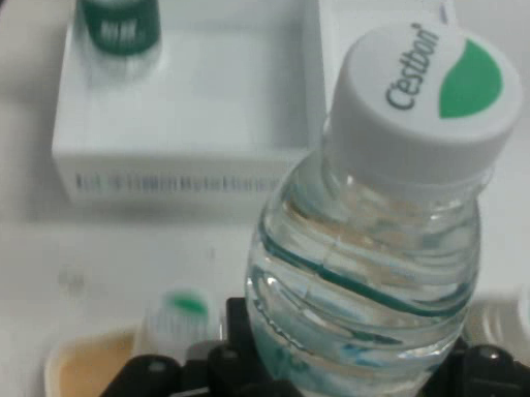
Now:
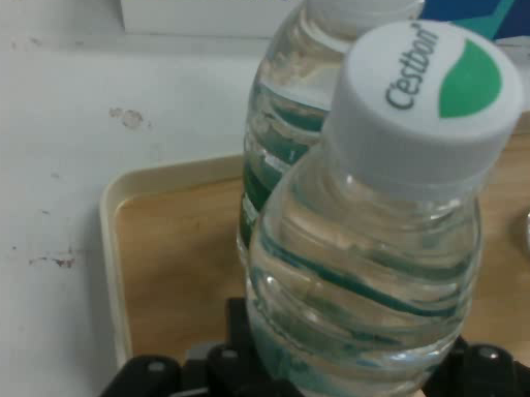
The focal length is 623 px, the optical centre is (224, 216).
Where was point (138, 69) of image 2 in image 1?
[80, 239]
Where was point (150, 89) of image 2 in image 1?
[88, 257]
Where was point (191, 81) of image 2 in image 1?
[121, 248]
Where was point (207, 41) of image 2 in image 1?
[135, 211]
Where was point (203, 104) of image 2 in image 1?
[129, 270]
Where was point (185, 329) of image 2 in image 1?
out of view
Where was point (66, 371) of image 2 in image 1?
out of view
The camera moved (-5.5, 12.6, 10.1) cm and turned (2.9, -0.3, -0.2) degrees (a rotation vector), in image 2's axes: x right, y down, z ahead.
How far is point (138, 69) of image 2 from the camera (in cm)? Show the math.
Match in image 1: (80, 239)
Lens distortion: small
With the camera's turn undone = (80, 239) rotated by (-2.9, 0.3, 0.2) degrees = (83, 270)
Shift in y = 270 − 69 = 201 px
Pixels from centre = 270 − 216 = 54 px
Depth = (focal length × move down − pixels from centre × move ahead) / shift = (623 × 12.6 − 54 × 10.1) / 201 = (7849.8 − 545.4) / 201 = 7304.4 / 201 = 36.3 cm
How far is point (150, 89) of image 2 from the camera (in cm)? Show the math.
Match in image 1: (88, 257)
Lens distortion: small
With the camera's turn undone = (88, 257) rotated by (-2.9, 0.3, 0.2) degrees = (91, 288)
Shift in y = 288 − 89 = 199 px
Pixels from centre = 288 − 216 = 72 px
Depth = (focal length × move down − pixels from centre × move ahead) / shift = (623 × 12.6 − 72 × 10.1) / 199 = (7849.8 − 727.2) / 199 = 7122.6 / 199 = 35.8 cm
